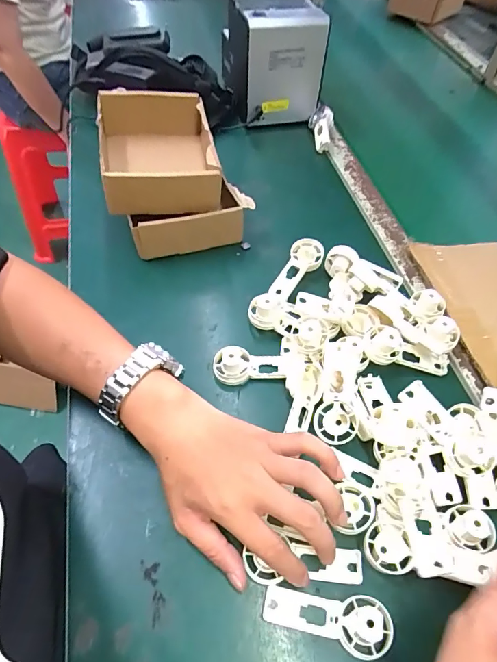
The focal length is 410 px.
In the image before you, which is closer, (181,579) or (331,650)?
(331,650)

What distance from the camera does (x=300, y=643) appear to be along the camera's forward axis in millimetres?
282

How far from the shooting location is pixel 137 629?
0.289 m

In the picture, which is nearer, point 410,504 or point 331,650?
point 331,650

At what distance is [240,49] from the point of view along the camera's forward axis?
0.685m

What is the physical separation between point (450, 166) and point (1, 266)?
857 mm

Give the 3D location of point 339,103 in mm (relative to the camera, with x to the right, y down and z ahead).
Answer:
(171, -421, 811)

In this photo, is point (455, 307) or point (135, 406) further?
point (455, 307)

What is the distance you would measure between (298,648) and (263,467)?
13.5 cm

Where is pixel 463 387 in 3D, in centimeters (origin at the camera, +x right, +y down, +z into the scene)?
(22.8, 6.1, 43.0)

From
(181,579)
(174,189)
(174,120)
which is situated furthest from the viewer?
(174,120)

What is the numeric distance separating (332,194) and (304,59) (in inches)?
8.05

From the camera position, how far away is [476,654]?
7.91 inches

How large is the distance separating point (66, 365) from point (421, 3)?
1350 mm

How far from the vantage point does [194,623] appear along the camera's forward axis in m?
0.292

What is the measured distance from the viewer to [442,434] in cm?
35.8

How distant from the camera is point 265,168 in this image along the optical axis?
27.55 inches

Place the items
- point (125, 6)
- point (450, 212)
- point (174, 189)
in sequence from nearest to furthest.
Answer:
point (174, 189), point (450, 212), point (125, 6)

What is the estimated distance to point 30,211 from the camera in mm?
1419

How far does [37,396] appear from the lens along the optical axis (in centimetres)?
114.5

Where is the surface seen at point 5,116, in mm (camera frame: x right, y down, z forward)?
(-643, -563, 1158)

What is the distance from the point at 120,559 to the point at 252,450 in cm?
14.0

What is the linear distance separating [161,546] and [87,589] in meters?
0.061
